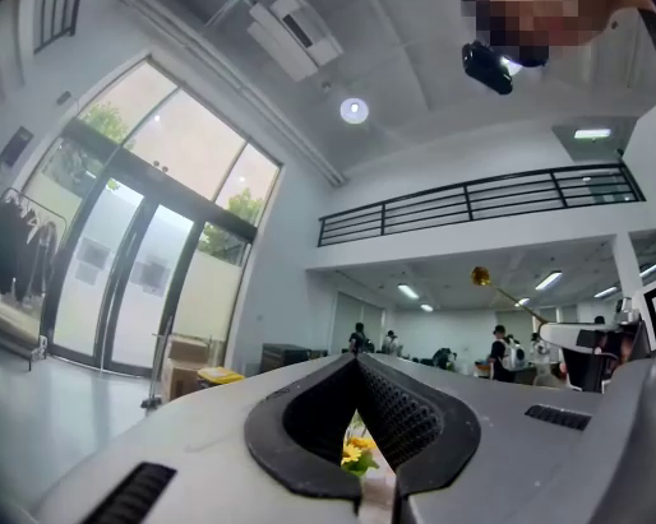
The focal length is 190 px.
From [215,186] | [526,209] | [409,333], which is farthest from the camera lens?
[409,333]

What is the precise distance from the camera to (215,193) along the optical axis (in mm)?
2869

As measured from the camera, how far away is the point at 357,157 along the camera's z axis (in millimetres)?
4247

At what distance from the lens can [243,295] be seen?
294.0 centimetres

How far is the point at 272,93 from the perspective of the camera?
3377 mm

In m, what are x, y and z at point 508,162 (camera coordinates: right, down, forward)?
(2.951, -1.679, 2.178)

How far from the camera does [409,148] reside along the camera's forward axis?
3.439 m

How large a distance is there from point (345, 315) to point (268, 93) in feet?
18.094

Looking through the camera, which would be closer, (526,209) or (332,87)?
(526,209)

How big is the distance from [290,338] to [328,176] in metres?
3.607

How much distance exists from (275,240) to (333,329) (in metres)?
2.453

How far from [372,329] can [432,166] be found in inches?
190.61

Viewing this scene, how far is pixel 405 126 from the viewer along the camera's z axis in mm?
3718

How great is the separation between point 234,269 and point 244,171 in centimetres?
182.2

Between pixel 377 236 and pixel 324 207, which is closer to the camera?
pixel 377 236

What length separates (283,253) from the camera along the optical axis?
3555mm

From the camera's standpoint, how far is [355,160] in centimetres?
428.2

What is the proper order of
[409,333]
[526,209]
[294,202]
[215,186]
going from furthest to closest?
[409,333], [294,202], [215,186], [526,209]

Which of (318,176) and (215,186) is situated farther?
(318,176)

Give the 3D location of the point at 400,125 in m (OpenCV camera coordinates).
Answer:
(1.616, -3.216, 3.744)

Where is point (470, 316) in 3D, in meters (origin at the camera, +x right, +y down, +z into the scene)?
(4.613, 1.840, 5.215)

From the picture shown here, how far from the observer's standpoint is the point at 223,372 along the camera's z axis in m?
1.729

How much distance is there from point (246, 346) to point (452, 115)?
5.979 meters
